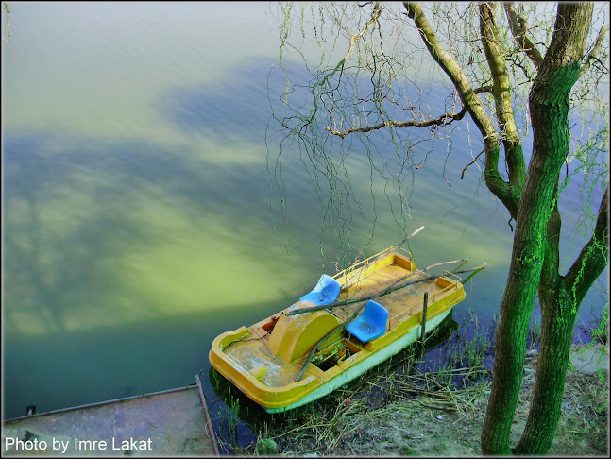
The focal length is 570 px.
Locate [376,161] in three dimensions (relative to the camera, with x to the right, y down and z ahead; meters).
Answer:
(1.35, -1.29, 10.92)

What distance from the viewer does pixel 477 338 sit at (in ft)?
24.7

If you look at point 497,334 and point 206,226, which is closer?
point 497,334

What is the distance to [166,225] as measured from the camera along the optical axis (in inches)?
362

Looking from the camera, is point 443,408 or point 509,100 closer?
point 509,100

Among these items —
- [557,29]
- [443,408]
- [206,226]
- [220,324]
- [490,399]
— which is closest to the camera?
[557,29]

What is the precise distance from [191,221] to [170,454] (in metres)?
4.87

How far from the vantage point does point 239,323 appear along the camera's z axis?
24.2 ft

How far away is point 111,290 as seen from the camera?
7832mm

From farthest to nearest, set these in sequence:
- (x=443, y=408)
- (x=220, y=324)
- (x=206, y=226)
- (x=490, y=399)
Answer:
(x=206, y=226) → (x=220, y=324) → (x=443, y=408) → (x=490, y=399)

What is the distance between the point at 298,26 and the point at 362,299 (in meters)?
7.71

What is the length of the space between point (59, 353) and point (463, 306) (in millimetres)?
5327

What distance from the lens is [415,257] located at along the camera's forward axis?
884 cm

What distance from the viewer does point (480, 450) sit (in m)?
5.20

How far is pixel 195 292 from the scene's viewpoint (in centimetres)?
787

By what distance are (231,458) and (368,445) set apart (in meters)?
1.45

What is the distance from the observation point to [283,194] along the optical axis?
10.0 meters

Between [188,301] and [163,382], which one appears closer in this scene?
[163,382]

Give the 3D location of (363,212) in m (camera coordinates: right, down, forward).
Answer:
(0.98, -0.30, 9.77)

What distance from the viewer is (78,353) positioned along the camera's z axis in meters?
6.84

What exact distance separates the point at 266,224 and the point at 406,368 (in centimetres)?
358

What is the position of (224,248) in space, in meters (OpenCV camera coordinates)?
(-1.24, 0.30, 8.73)

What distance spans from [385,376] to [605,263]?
10.2 feet
